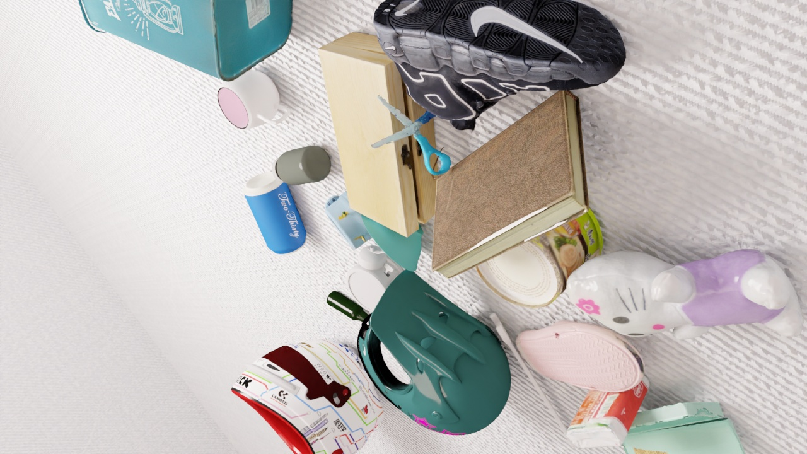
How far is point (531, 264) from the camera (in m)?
0.654
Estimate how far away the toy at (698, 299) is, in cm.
60.6
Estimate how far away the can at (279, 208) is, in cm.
107.8
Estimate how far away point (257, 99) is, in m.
0.874
